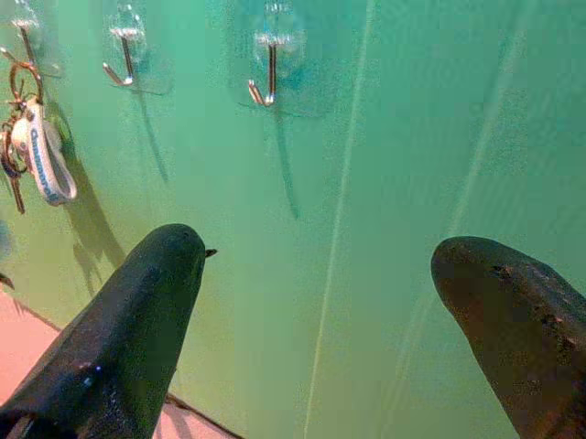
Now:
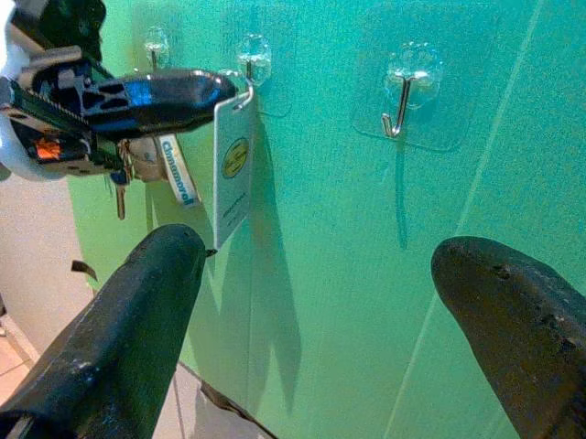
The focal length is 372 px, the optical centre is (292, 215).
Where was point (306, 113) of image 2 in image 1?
[186, 88]
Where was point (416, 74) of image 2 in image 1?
[279, 39]
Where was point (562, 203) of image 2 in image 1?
[423, 160]
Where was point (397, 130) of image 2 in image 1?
[271, 99]
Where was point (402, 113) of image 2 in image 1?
[273, 81]
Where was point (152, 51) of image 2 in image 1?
[22, 29]
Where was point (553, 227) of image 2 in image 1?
[419, 184]
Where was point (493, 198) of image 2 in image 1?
[366, 161]
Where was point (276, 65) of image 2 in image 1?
[151, 38]
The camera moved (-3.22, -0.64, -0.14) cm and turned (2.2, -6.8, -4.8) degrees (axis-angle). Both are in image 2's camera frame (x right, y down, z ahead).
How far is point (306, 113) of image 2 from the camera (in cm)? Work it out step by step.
Same point in image 1: (186, 88)
Lens distortion: small
With the camera's turn undone = (186, 88) rotated by (-2.2, 6.8, 4.8) degrees = (243, 100)
Disparity in x = 243 - 306 = -63 px
Pixels from centre = 243 - 292 = -49 px
Depth = (focal length * move right - pixels from centre * move ahead) / disparity = (372 * (-3.22) - (-49) * (-0.14)) / (-63) = (-1197.84 - 6.86) / (-63) = -1204.7 / (-63) = 19.1 cm
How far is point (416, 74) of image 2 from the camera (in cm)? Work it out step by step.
Same point in image 1: (279, 39)
Lens distortion: small
With the camera's turn undone = (279, 39) rotated by (-2.2, 6.8, 4.8) degrees = (337, 57)
Disparity in x = 337 - 416 = -79 px
Pixels from centre = 337 - 292 = 45 px
Depth = (focal length * move right - pixels from centre * move ahead) / disparity = (372 * (-3.22) - 45 * (-0.14)) / (-79) = (-1197.84 - (-6.3)) / (-79) = -1191.54 / (-79) = 15.1 cm
